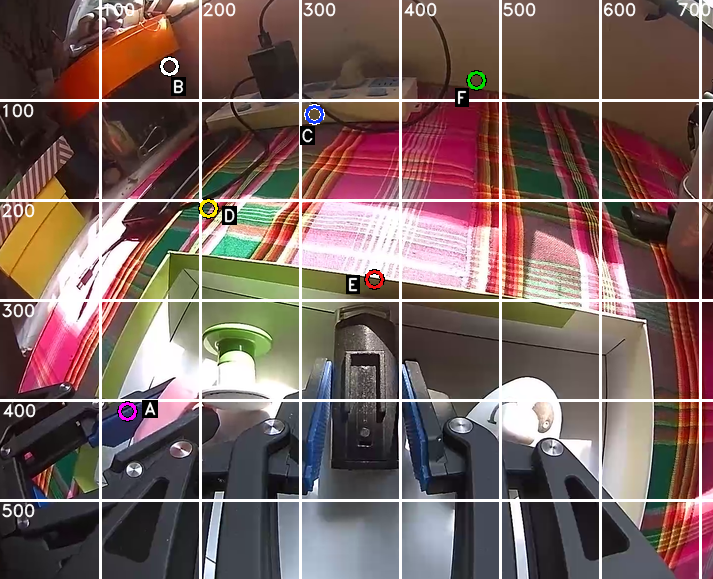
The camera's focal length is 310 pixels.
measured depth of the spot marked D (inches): 9.2
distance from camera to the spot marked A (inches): 3.9
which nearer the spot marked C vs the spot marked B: spot marked C
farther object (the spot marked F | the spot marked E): spot marked F
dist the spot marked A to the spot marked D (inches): 7.2
